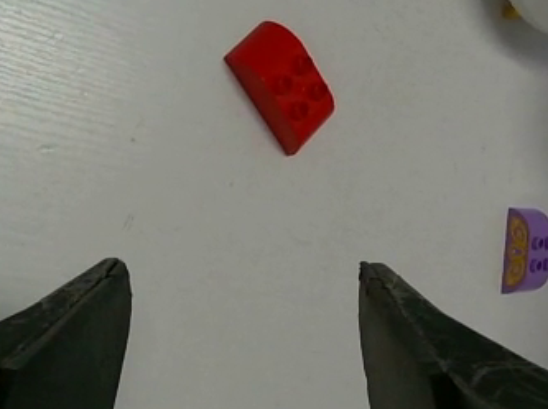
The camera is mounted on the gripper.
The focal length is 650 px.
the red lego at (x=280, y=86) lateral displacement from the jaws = Right 11 millimetres.
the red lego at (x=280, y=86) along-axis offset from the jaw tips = 158 millimetres.
